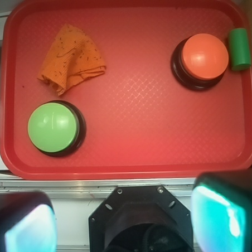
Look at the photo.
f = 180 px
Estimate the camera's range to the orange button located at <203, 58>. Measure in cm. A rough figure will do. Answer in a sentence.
From the lens, the orange button located at <203, 58> is about 27 centimetres away.
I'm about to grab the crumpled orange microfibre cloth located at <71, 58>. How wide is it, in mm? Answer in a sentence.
The span of the crumpled orange microfibre cloth located at <71, 58> from edge to edge is 99 millimetres.
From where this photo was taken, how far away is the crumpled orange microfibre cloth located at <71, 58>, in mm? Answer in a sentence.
The depth of the crumpled orange microfibre cloth located at <71, 58> is 274 millimetres.
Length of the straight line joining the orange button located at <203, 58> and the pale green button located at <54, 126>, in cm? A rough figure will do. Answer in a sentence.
The orange button located at <203, 58> and the pale green button located at <54, 126> are 24 centimetres apart.
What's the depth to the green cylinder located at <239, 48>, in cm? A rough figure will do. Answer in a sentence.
The green cylinder located at <239, 48> appears at a camera distance of 28 centimetres.
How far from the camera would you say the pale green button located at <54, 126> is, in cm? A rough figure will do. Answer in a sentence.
The distance from the camera to the pale green button located at <54, 126> is 26 centimetres.
